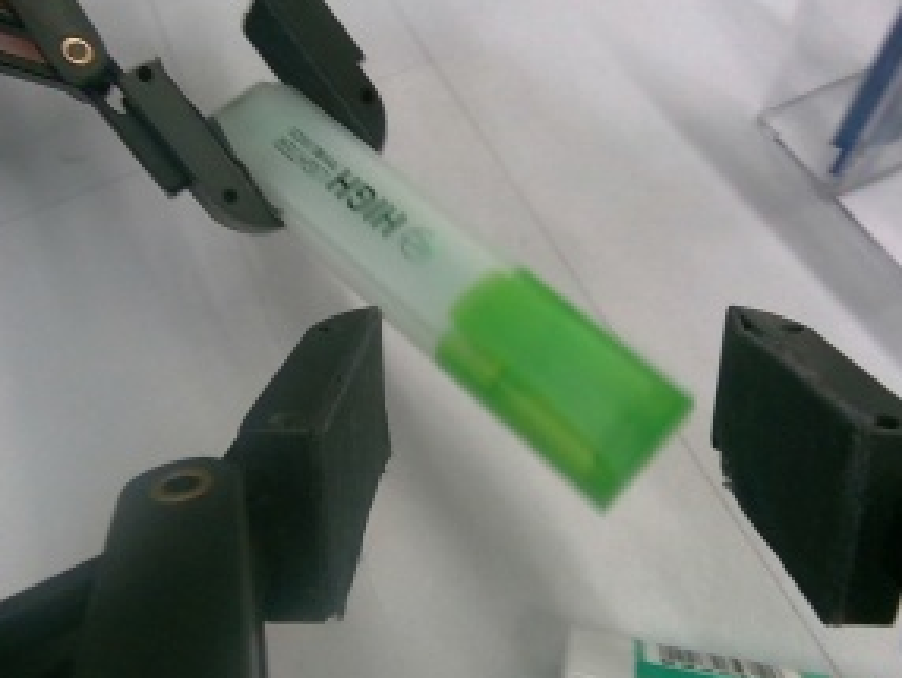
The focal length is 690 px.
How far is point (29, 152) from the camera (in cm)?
25.7
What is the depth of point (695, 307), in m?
0.209
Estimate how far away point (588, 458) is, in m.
0.112
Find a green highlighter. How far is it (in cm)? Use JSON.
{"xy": [572, 392], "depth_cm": 11.5}
